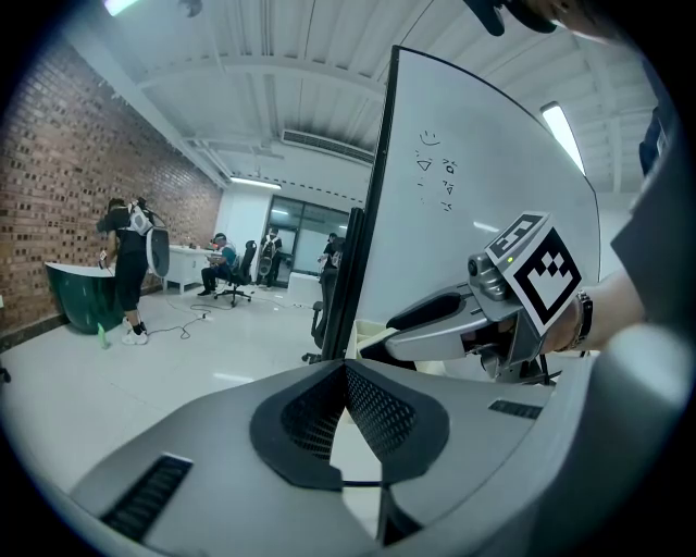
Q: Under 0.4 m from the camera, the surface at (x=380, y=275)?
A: Yes.
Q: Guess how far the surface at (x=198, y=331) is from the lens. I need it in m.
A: 1.50 m.
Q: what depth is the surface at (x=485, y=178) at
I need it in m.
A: 0.24 m.
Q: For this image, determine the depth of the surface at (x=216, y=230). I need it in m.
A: 3.37 m.
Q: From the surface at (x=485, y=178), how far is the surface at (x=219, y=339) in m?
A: 2.31 m.
